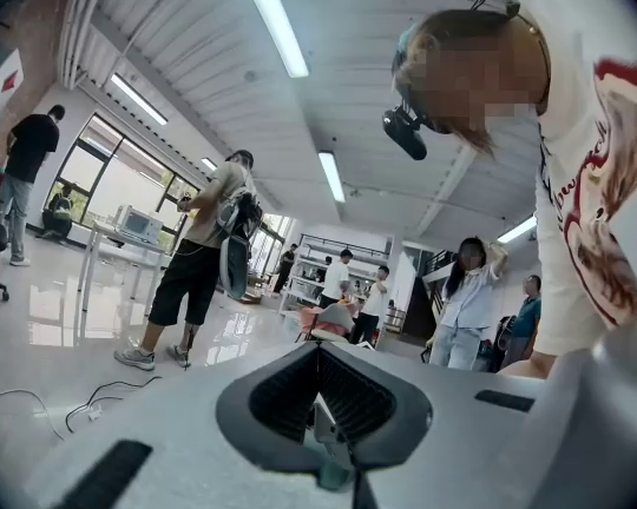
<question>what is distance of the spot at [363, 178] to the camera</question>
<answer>116 in</answer>
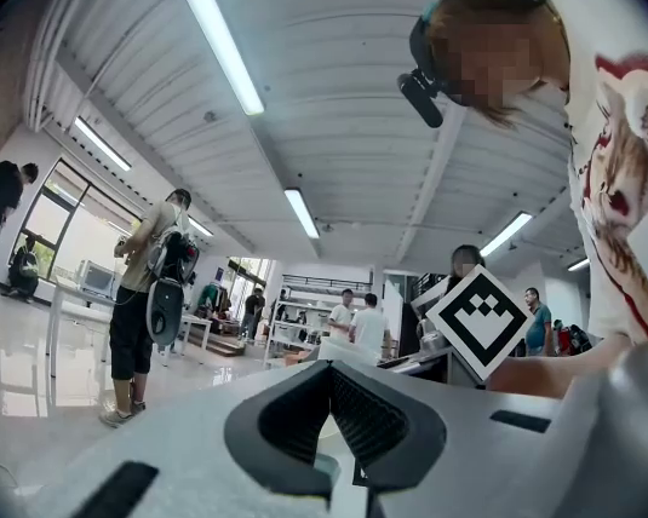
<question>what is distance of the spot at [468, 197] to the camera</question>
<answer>86 in</answer>
